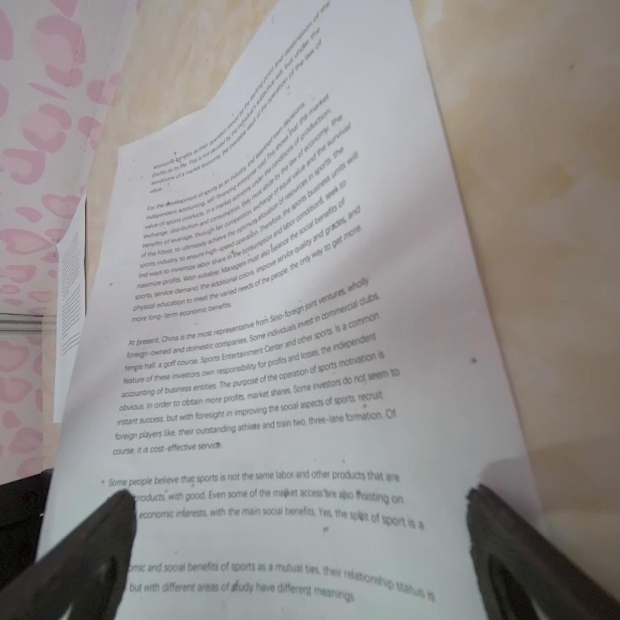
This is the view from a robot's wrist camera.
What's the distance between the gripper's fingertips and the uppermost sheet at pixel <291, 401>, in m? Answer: 0.051 metres
